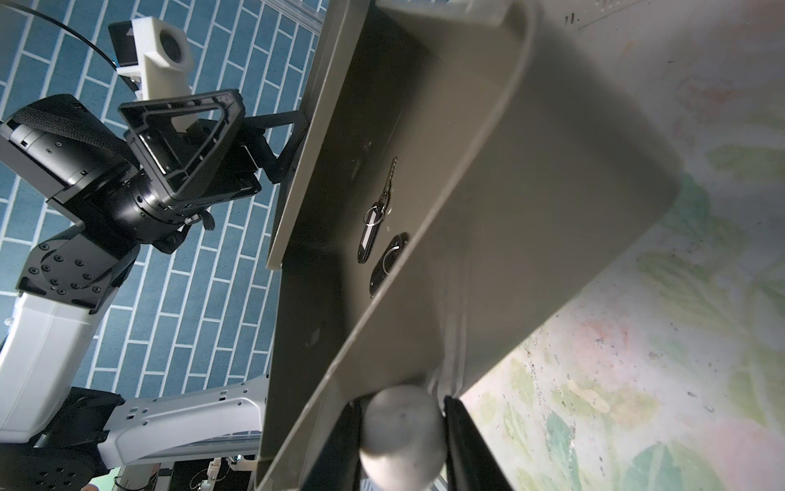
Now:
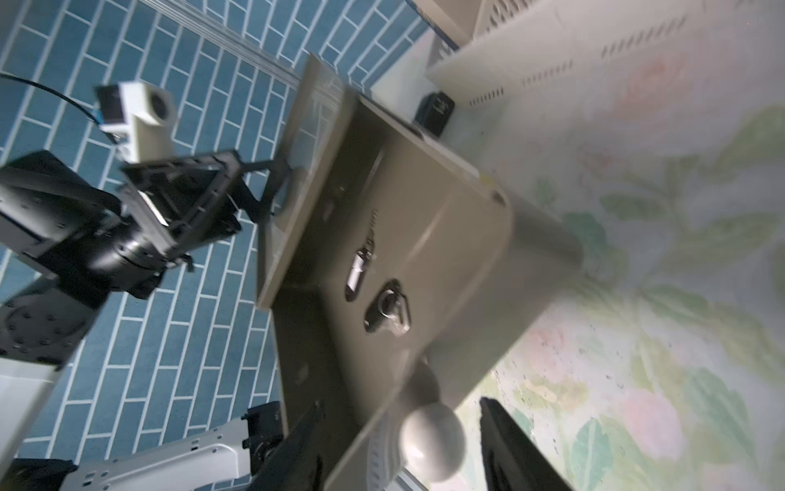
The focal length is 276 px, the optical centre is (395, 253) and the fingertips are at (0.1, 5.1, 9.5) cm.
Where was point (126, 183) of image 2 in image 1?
[128, 126]
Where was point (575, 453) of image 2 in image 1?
[628, 481]
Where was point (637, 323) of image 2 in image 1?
[748, 327]
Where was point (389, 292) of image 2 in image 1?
[396, 248]
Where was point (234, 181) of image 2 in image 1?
[234, 126]
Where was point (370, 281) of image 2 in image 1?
[381, 239]
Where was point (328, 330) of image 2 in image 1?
[338, 298]
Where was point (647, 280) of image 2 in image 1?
[774, 268]
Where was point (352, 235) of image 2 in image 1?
[372, 190]
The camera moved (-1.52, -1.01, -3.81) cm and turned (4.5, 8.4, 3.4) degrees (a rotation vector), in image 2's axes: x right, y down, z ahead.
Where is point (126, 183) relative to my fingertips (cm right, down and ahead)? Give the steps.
Match in image 1: (128, 126)
Lens distortion: small
Without the rotation = (128, 126) rotated by (-4.5, -8.4, -3.4) degrees = (40, 151)
Shift in x = 40 - 126 = -86 px
Pixels from centre = 40 - 395 = -355 px
Depth = (focal length × move right - pixels from centre × move ahead) / shift = (276 × (-1.52) - (-355) × (-3.81)) / (-86) = (-419.52 - 1352.55) / (-86) = -1772.07 / (-86) = 20.6 cm
Right of the camera ≈ -20.2 cm
Down from the camera ≈ -5.0 cm
Offset = (right, down, depth) - fingertips = (-20.2, -5.0, 20.6) - (0.1, 5.1, 9.5) = (-20.3, -10.1, 11.1) cm
Between the fingers? no
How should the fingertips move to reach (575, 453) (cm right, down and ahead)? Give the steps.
Match in image 1: (628, 481)
Lens distortion: small
Without the rotation = (628, 481) rotated by (-4.5, -8.4, -3.4) degrees = (590, 479)
Shift in y = 479 - 453 = 26 px
Pixels from centre = 479 - 253 = 226 px
Depth = (focal length × move down - pixels from centre × move ahead) / shift = (276 × (-1.01) - 226 × (-3.81)) / 26 = (-278.76 - (-861.06)) / 26 = 582.3 / 26 = 22.4 cm
Right of the camera ≈ 14.6 cm
Down from the camera ≈ 15.1 cm
Offset = (right, down, depth) - fingertips = (14.6, 15.1, 22.4) - (0.1, 5.1, 9.5) = (14.5, 10.0, 12.9) cm
Between the fingers? no
